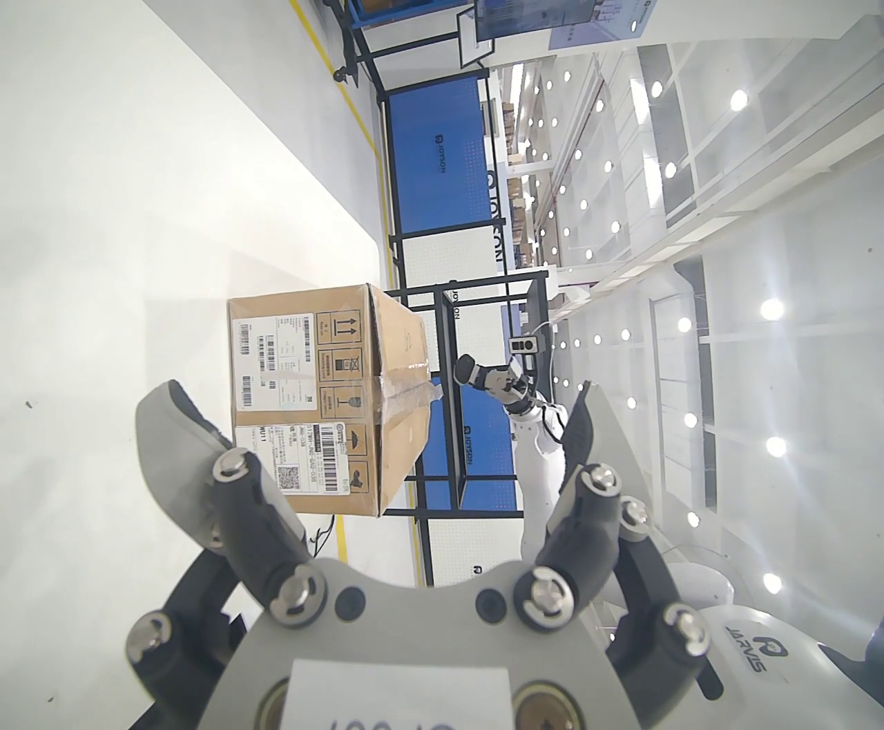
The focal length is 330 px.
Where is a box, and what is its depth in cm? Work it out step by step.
Position in the image: (333, 388)
Opposite edges: (326, 289), (344, 513)
Size in pixels = sqrt((344 - 326)**2 + (513 - 289)**2) = 225 px
Actual size ~ 23.0 cm
Distance from the camera = focal length * actual size / size in pixels = 330 * 23.0 / 225 = 33.7 cm
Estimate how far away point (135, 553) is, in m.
0.239
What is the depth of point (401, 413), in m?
0.423
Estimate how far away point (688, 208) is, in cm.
382.4
